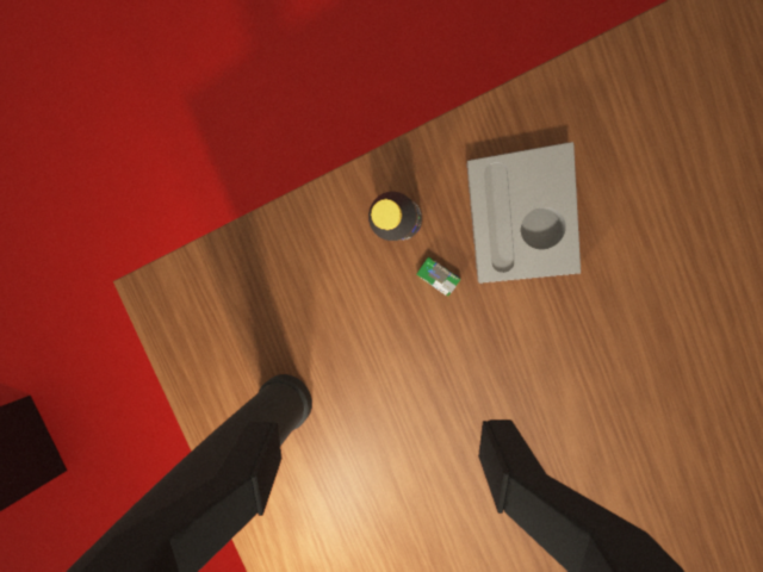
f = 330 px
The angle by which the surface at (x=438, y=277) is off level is 0°.
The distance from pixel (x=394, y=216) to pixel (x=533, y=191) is 183mm.
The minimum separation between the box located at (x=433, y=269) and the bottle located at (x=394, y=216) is 35mm.
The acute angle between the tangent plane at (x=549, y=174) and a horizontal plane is 0°.
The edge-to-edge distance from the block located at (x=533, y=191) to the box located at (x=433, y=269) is 22mm.
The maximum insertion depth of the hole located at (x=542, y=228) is 23mm.
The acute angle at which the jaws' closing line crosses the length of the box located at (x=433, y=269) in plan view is 34°.
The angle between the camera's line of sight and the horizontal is 75°.
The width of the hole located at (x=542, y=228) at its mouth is 51mm.
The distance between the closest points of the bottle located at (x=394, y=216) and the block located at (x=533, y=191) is 65mm.
